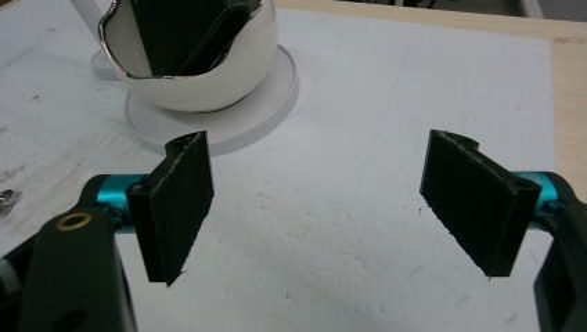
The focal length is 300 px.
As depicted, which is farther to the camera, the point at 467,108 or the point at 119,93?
the point at 119,93

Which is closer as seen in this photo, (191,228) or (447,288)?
(191,228)

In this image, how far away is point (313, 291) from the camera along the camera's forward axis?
17.7cm

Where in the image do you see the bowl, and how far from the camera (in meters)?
(201, 76), 0.203 meters

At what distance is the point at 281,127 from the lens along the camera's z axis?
0.262 meters

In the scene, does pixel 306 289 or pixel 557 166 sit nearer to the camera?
pixel 306 289

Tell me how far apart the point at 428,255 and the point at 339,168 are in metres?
0.085

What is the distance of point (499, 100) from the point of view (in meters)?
0.255

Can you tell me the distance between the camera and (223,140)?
9.54 inches

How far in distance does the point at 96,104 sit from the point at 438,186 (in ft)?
1.099

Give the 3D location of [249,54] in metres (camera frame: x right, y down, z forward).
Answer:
(-0.031, -0.081, 0.217)

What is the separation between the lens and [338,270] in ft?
0.600

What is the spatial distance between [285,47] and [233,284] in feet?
0.852

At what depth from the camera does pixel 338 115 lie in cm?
26.4

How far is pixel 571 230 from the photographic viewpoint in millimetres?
66

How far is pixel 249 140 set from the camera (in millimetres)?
251

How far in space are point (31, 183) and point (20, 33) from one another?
0.340 metres

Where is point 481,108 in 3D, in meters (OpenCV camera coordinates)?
(0.159, -0.049, 0.251)
